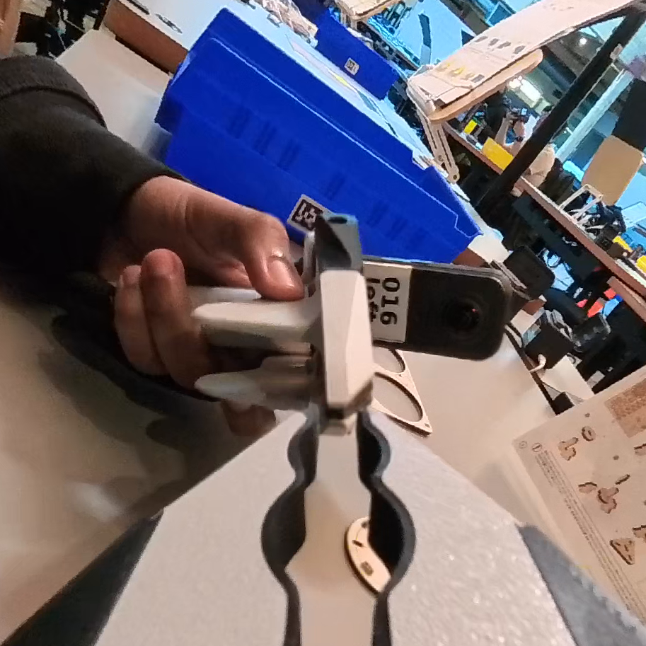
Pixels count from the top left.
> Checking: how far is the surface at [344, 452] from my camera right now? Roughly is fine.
~33 centimeters
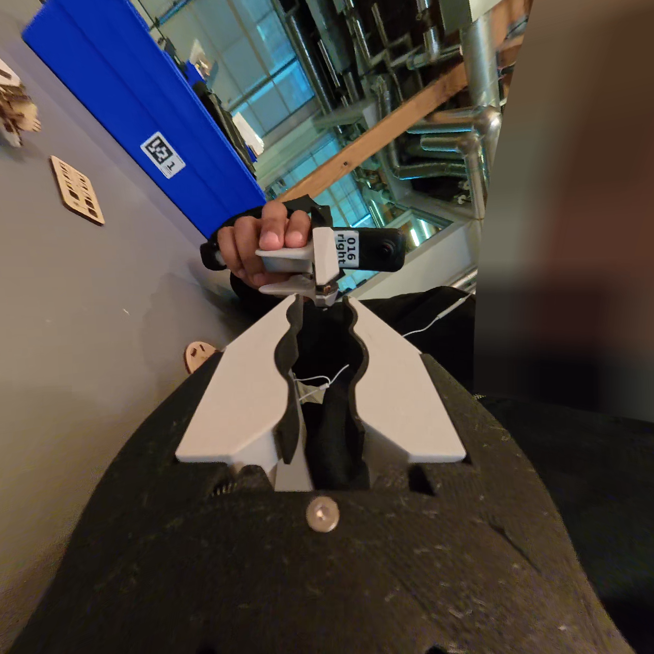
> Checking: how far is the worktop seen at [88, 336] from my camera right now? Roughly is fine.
~14 centimeters
